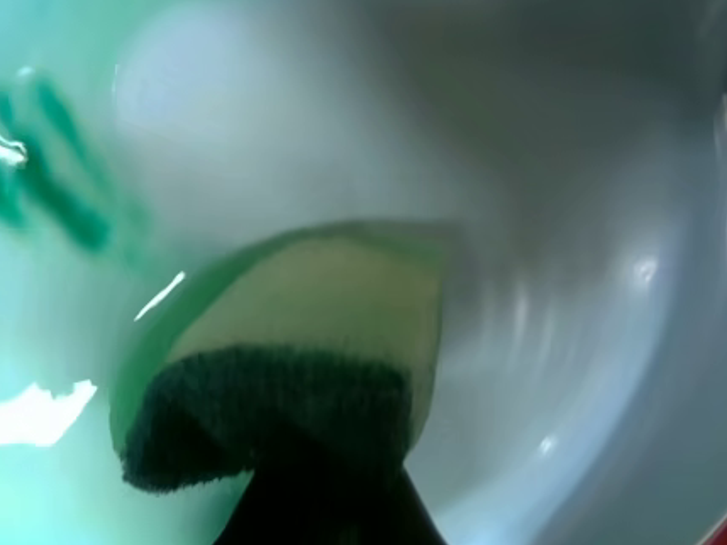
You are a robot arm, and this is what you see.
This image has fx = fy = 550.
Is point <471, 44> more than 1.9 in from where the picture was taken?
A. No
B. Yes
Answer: B
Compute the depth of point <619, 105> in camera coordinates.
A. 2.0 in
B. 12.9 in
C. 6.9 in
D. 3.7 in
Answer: D
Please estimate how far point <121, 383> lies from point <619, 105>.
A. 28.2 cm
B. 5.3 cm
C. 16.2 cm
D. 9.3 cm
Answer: D
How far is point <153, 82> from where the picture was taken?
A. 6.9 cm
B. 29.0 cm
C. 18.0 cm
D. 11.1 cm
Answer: A
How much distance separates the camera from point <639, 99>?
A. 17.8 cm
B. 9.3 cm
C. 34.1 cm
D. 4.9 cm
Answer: B
